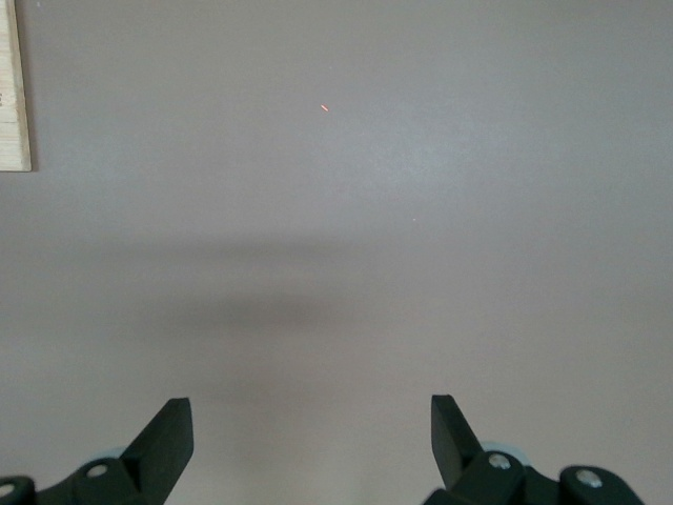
Tell me how far into the scene point (110,461) sits, measured from the camera. Reply in plain English. Answer: That's 10.6 cm.
What's the camera depth reading for point (151,127)? Reply in plain English. Answer: It's roughly 55.5 cm from the lens.
Tell me the distance from the viewpoint to point (117,485). Reply in plain English. Answer: 9.8 cm, roughly.
Find the distance between point (81,360) and the camera. Reply in plain English. Answer: Looks like 60.8 cm.
Estimate how far from the lens point (652,391) is. Reply in plain English. Answer: Looks like 59.2 cm.
Under 98 cm from the camera, point (266,419)? Reply YES or NO. Answer: YES
In the actual world, point (117,485) is how far from point (124,230)? Reply in plain English. Answer: Roughly 54.9 cm.
How far apart, point to point, are point (652,391) and point (151,127)? Reply in plain English. Answer: Approximately 81.0 cm.
